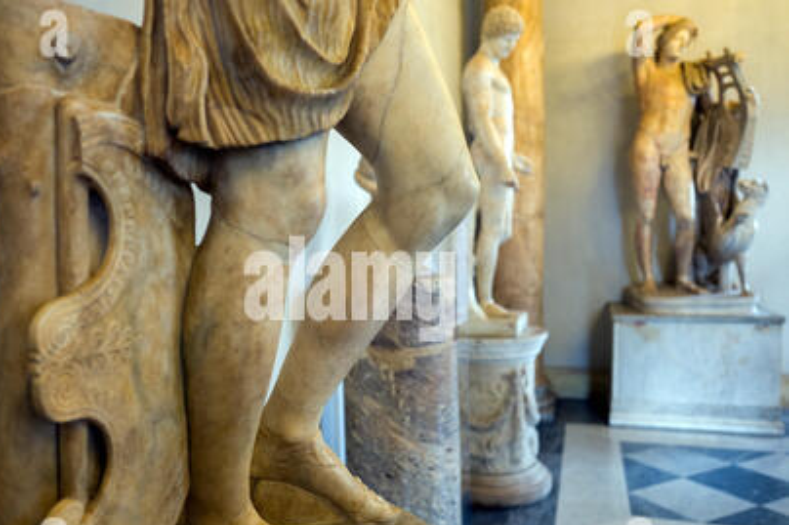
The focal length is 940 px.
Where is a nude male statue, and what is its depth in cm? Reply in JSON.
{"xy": [491, 151], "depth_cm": 476.0}
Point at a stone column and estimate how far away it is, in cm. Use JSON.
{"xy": [413, 428], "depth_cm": 328.4}
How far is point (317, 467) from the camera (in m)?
2.478
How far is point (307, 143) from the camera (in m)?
2.152
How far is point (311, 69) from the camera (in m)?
2.118
